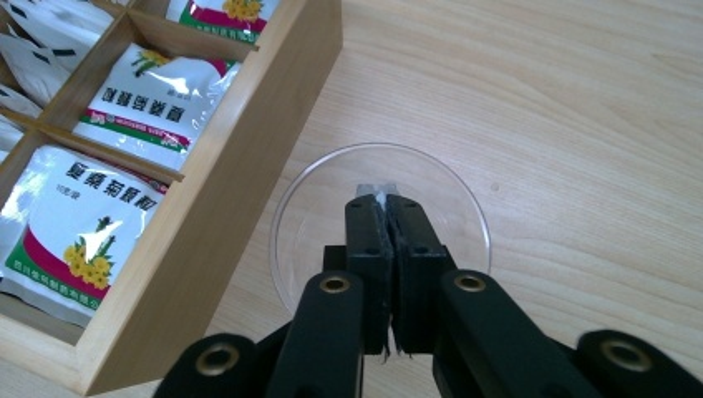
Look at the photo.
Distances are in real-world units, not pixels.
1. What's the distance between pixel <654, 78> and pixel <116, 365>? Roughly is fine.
Best guess: 349mm.
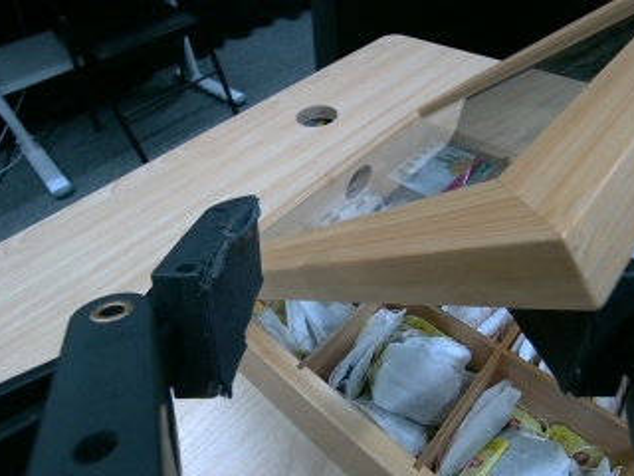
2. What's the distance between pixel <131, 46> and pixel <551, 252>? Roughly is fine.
Best guess: 1558mm.
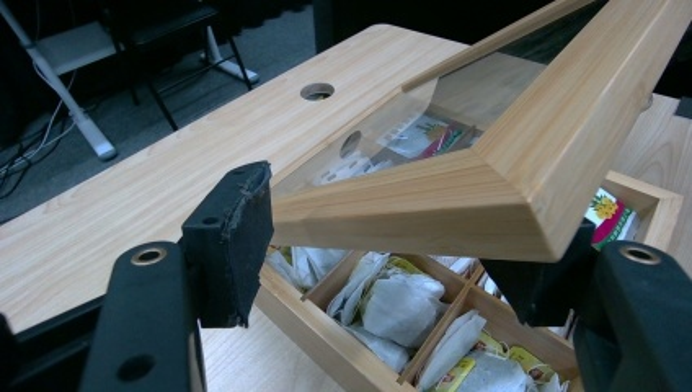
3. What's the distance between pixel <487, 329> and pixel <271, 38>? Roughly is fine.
Best guess: 2404mm.
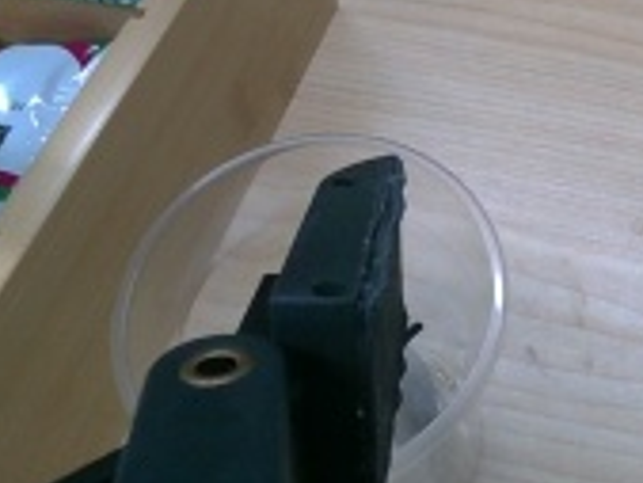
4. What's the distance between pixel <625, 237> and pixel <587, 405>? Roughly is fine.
Best guess: 54mm.
